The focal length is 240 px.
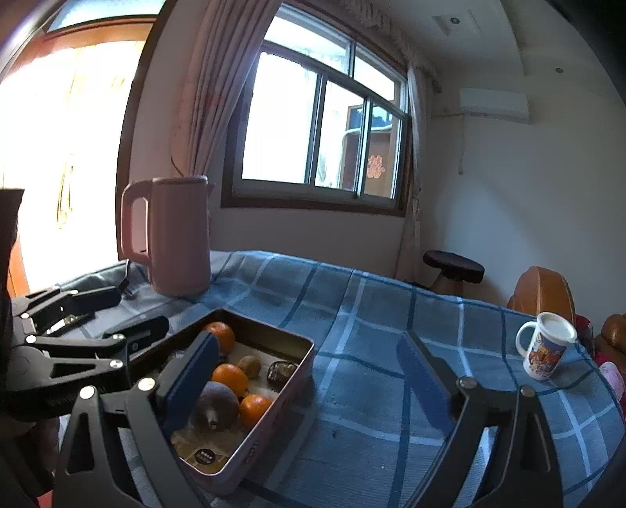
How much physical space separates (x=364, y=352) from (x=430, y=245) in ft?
8.242

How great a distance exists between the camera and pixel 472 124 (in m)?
1.718

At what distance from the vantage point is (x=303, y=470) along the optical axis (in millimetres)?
151

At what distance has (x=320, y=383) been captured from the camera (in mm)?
263

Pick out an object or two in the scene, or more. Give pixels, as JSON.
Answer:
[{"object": "printed mug", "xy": [546, 346]}]

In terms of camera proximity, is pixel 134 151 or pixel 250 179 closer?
pixel 134 151

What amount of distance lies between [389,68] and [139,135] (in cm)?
221.4

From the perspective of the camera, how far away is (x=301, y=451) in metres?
0.171

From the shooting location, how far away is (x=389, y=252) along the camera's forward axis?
2.333m

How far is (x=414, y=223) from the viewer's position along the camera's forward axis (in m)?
2.272

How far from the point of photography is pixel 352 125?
166.3cm

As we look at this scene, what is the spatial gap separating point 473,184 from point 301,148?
5.943 feet

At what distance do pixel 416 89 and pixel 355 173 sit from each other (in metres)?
1.171

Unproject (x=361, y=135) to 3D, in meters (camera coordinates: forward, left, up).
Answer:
(1.718, -0.463, 1.090)

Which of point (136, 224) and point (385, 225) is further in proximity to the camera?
point (385, 225)

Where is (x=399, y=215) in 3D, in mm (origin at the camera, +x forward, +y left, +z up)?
(2247, -945, 523)

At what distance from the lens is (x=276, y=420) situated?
0.617 feet

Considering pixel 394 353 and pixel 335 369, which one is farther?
pixel 394 353
